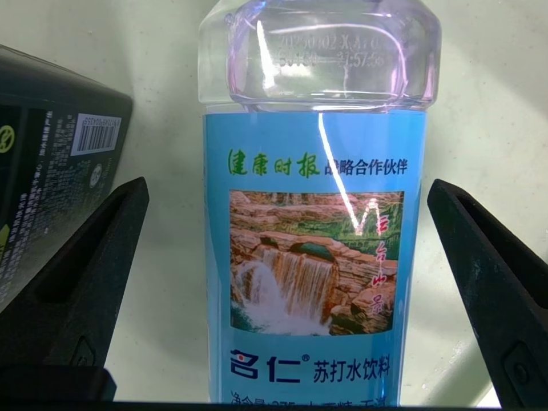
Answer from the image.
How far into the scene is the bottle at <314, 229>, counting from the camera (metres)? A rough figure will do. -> 0.08 m
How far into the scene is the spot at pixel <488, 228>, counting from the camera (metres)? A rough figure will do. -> 0.10 m
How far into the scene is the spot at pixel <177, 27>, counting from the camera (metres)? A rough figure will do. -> 0.13 m
